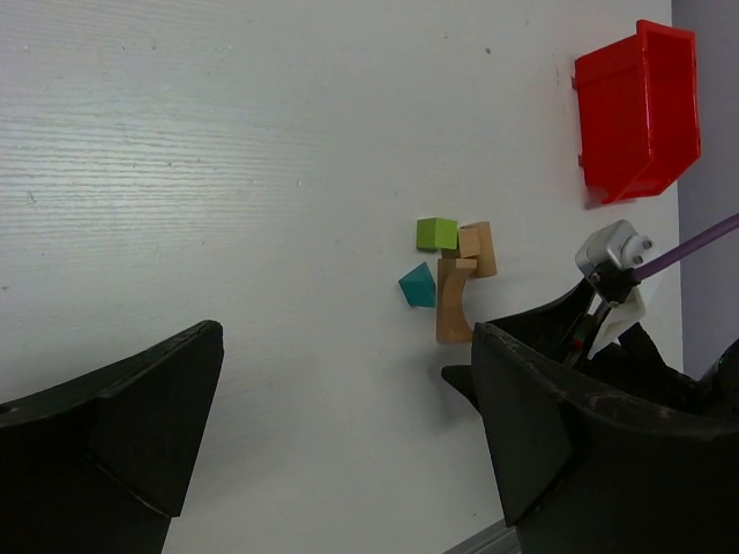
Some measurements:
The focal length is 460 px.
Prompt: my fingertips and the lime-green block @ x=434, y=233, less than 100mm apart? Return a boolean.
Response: False

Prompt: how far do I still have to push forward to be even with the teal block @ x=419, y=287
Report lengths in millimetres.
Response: About 161mm

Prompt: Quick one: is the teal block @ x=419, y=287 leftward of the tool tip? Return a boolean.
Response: False

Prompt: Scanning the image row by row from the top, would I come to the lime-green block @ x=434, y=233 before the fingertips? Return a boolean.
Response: True

